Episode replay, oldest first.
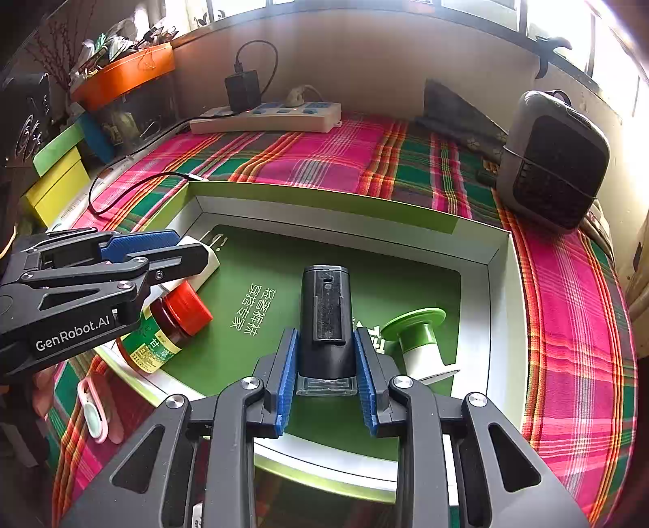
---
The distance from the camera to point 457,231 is 5.4 inches.
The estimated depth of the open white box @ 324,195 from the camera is 6.0 inches.
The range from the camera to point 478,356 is 4.6 inches.
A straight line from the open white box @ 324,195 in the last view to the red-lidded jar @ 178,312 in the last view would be 4.3 inches long.
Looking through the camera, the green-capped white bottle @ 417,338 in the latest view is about 4.1 inches away.
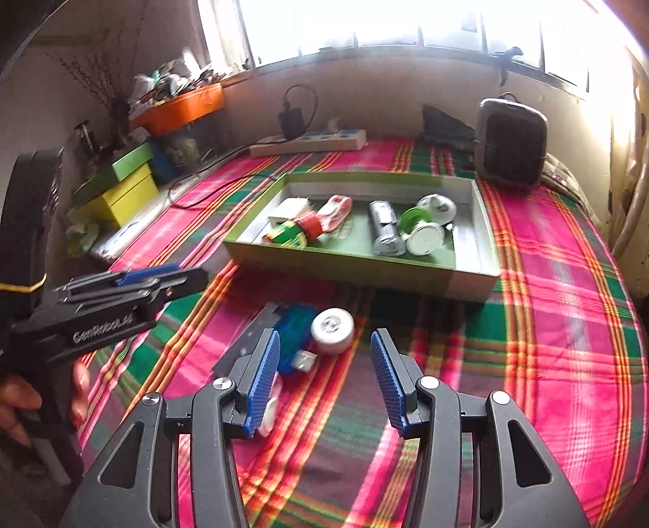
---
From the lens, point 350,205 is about 11.0 inches away.
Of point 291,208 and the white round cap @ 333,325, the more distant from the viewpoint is point 291,208.
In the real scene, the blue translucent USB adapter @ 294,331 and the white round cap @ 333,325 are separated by 1.2 inches, point to point.
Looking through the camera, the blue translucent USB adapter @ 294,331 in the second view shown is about 6.9 inches away.
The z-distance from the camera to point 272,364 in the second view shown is 3.9 inches.
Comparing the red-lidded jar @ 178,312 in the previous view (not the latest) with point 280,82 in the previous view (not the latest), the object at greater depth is point 280,82 in the previous view (not the latest).
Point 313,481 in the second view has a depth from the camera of 4.3 inches.
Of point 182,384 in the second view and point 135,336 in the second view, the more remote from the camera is point 135,336 in the second view.
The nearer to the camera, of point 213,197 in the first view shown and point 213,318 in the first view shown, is point 213,318 in the first view shown.
